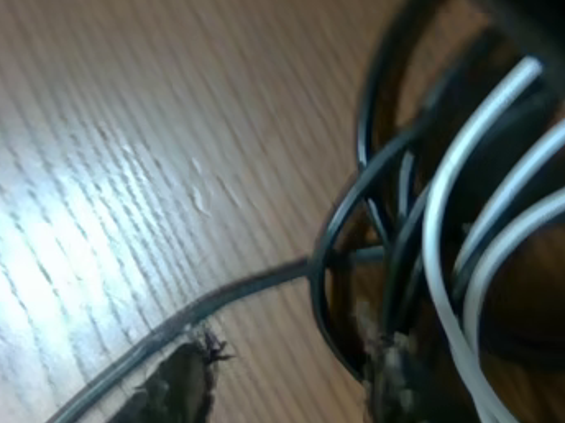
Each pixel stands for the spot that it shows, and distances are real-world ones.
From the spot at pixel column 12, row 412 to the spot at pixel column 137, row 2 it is 0.123 m.
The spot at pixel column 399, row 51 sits 0.131 m from the camera.
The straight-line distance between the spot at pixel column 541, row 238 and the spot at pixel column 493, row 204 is 0.017 m.
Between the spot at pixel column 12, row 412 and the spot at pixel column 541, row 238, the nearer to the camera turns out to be the spot at pixel column 541, row 238.
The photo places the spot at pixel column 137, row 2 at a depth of 0.138 m.
